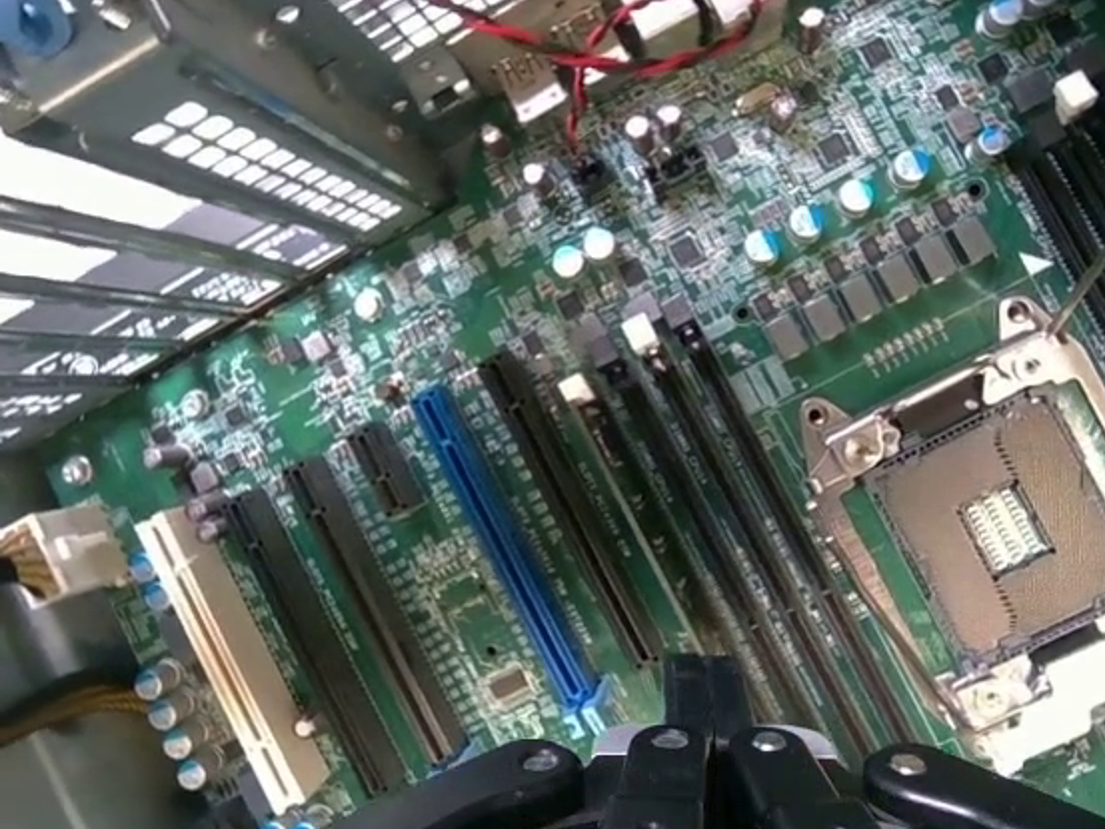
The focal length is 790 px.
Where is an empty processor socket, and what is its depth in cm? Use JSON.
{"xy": [1020, 552], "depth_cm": 20.0}
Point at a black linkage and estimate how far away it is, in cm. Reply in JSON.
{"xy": [682, 782], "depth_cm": 8.7}
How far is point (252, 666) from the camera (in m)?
0.212
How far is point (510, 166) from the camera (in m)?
0.213
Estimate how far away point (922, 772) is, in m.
0.090
